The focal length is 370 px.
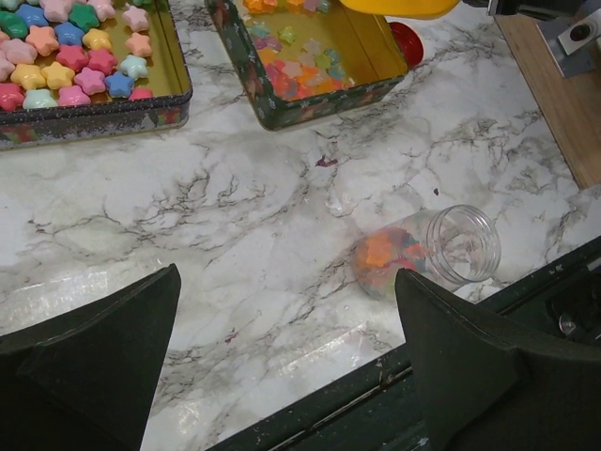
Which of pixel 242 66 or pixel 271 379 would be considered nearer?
pixel 271 379

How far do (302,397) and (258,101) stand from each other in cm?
28.7

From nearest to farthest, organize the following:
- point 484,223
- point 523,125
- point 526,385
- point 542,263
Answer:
point 526,385 < point 484,223 < point 542,263 < point 523,125

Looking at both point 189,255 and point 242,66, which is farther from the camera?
point 242,66

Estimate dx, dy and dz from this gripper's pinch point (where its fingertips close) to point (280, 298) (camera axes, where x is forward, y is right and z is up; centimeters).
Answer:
(19.7, -1.5, -4.5)

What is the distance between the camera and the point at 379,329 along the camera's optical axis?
0.376m

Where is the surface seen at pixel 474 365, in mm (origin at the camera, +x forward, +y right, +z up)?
(82, 38, -30)

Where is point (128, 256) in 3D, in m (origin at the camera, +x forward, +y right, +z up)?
(0.308, -0.148, -0.023)

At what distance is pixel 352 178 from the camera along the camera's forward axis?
407mm

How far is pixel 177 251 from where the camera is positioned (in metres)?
0.323

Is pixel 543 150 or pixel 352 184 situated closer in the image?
pixel 352 184

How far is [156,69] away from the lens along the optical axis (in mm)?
349

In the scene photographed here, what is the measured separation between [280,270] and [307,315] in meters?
0.050

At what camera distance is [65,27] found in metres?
0.316

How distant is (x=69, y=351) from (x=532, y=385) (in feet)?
0.299

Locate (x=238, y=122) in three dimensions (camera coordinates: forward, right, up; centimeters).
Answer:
(37.3, -6.7, 10.9)

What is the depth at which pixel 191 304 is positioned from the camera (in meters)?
0.317

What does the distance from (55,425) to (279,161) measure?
0.325 meters

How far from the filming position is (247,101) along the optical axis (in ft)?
1.253

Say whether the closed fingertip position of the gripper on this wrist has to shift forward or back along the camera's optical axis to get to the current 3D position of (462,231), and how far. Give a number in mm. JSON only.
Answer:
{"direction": "forward", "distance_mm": 132}

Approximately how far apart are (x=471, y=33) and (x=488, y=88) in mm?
92

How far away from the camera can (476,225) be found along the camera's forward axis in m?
0.284

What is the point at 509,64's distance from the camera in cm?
55.7

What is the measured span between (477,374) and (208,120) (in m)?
0.340

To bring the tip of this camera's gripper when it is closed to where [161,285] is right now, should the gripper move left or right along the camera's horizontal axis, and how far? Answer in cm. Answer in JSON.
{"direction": "left", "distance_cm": 4.3}

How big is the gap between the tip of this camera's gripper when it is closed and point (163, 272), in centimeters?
4.7

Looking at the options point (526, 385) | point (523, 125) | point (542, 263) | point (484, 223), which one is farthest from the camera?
point (523, 125)
